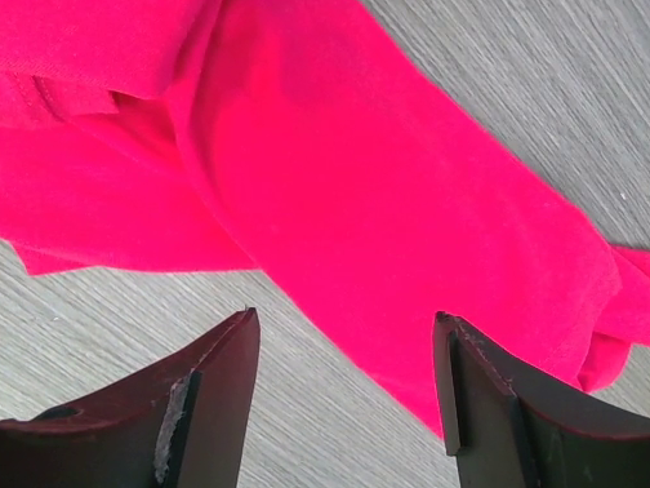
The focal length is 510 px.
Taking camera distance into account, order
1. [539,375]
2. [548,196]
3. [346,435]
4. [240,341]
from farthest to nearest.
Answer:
[346,435]
[548,196]
[240,341]
[539,375]

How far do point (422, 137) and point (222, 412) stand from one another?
0.163 metres

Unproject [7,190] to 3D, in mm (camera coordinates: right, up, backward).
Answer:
(-125, 21, -207)

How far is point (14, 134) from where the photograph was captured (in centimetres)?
19.8

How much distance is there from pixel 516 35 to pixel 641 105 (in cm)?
7.9

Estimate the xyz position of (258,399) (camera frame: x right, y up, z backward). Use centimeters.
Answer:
(-3.5, -8.3, -27.0)

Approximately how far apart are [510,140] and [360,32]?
90 millimetres

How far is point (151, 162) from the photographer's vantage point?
0.211m

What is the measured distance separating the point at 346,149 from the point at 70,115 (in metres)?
0.105

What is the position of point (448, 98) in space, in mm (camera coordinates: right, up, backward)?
(57, 67, -232)

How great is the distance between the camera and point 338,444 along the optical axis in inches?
11.17

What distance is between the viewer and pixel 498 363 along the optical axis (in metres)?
0.099

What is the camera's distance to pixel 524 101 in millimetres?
242

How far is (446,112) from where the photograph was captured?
23.2 cm

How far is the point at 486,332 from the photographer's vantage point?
0.786ft

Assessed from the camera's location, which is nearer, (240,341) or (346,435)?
(240,341)

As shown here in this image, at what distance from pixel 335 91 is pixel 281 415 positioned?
0.171m

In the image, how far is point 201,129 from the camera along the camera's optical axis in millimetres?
195

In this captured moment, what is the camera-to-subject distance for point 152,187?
0.220 m

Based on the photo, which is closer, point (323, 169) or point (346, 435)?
point (323, 169)

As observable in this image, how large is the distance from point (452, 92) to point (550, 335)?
12.6 centimetres

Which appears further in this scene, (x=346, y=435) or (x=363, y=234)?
(x=346, y=435)

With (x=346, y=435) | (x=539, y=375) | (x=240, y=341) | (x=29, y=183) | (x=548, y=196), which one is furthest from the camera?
(x=346, y=435)
